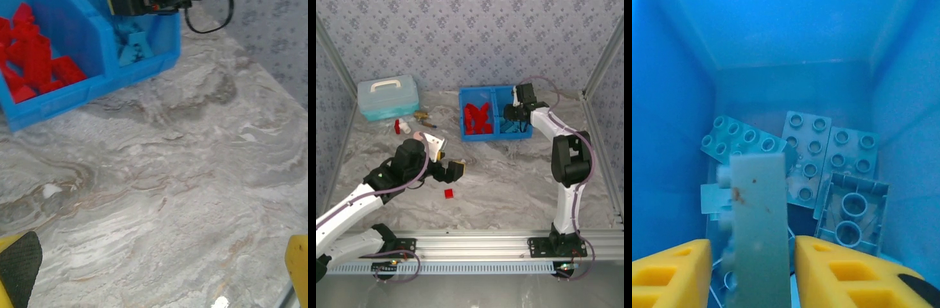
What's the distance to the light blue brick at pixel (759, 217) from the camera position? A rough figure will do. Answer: 3 in.
